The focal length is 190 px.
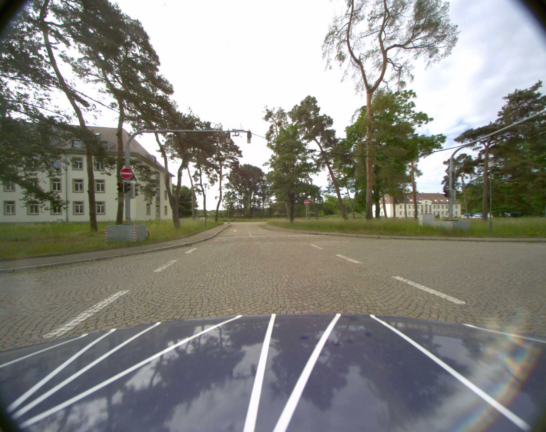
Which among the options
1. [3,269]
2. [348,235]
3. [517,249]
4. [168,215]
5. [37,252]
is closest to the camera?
[3,269]

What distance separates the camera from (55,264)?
22.9 ft

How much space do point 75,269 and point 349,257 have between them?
10.1 metres

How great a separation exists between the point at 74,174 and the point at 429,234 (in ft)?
153

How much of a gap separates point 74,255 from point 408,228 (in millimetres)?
20802

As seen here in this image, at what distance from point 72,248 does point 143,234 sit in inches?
116

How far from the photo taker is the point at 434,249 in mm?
9874

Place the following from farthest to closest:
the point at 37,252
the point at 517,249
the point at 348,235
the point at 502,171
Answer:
the point at 502,171 → the point at 348,235 → the point at 517,249 → the point at 37,252

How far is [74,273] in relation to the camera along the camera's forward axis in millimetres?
6042

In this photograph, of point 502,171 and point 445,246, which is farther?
point 502,171

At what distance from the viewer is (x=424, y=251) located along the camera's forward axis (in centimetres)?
901

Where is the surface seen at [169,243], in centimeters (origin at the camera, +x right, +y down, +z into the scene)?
(-648, 155, 1182)

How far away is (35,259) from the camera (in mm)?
7319

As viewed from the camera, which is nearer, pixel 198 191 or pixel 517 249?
pixel 517 249

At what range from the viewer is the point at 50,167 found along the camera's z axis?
13.0m

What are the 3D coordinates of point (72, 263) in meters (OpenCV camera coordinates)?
(-7.36, 1.67, 6.99)

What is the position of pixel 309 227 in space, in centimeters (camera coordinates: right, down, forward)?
(385, 104, 2101)

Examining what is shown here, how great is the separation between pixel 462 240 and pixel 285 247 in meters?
12.0

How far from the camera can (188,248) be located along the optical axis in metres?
11.0

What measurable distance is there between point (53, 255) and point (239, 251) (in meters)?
7.50

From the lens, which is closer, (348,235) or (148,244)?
(148,244)

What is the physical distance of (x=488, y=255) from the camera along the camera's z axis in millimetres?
8025

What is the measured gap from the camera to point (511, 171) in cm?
2208
